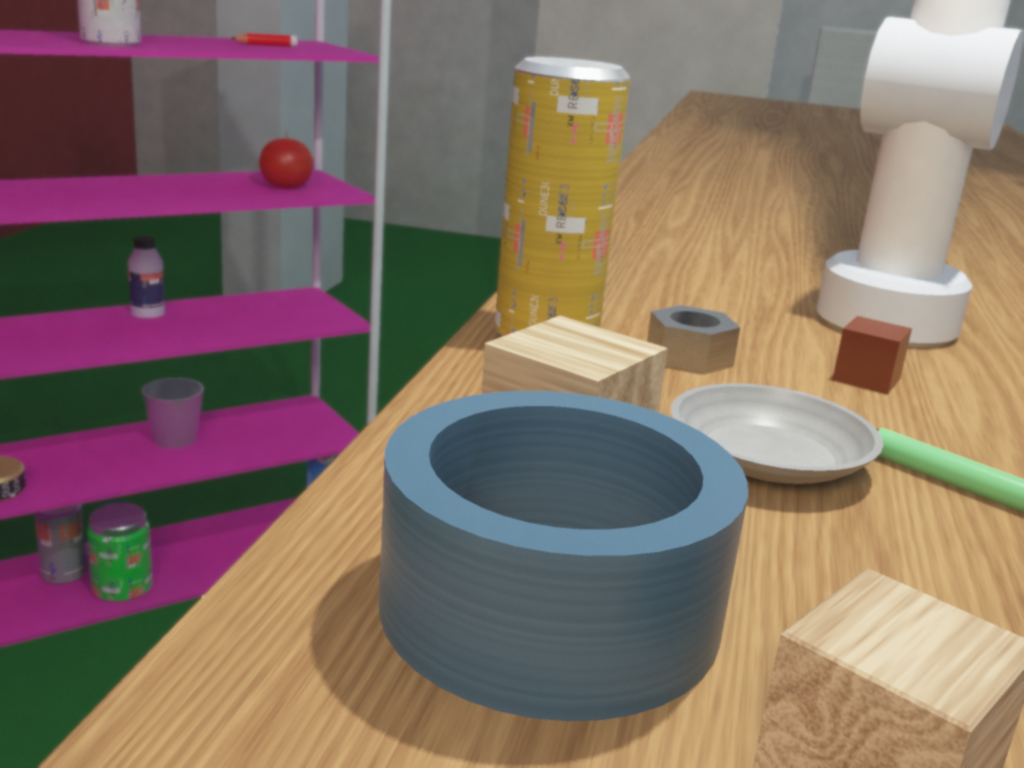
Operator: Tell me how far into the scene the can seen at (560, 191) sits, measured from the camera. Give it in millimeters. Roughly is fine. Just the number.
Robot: 477
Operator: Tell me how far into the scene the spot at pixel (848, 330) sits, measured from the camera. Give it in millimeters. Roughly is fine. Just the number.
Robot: 497
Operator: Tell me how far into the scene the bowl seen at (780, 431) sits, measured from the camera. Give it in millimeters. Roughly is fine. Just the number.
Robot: 434
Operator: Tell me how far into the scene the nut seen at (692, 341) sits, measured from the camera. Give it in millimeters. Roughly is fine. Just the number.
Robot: 497
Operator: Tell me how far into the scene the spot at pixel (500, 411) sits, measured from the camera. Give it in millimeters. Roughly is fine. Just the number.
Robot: 322
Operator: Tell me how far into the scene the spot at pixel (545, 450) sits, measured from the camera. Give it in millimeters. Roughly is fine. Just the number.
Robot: 332
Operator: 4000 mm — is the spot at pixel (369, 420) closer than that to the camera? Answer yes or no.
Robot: Yes.
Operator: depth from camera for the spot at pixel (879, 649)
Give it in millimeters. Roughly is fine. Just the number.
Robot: 229
